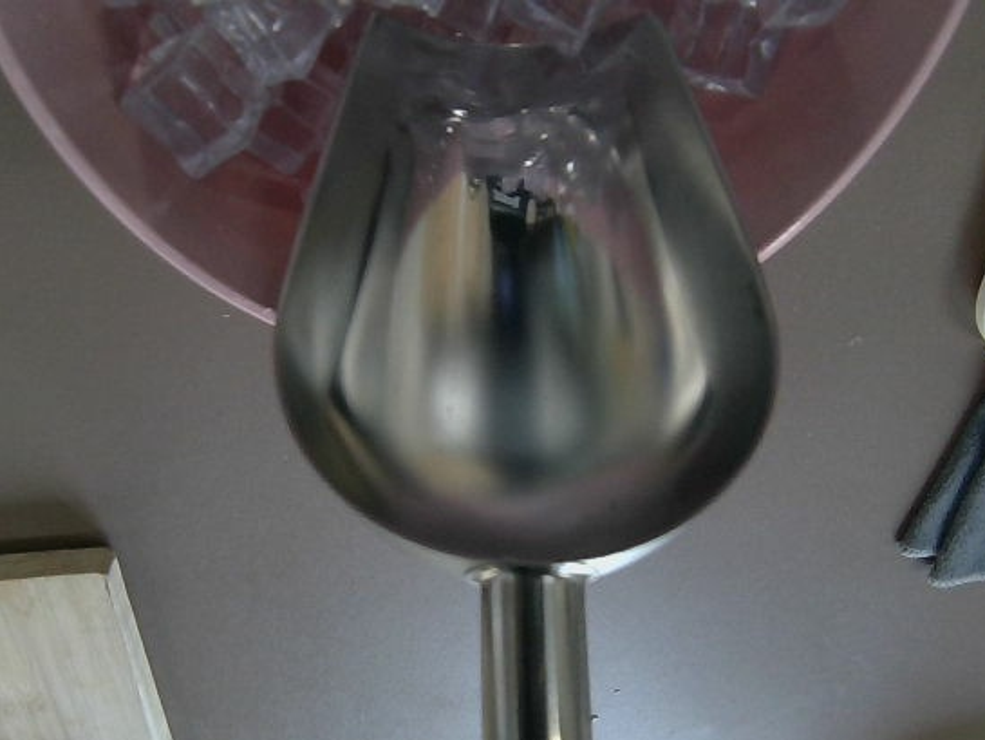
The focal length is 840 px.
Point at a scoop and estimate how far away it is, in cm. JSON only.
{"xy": [526, 335], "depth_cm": 12.8}
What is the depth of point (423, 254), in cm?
13.4
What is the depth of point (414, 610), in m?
0.385
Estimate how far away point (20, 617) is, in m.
0.330
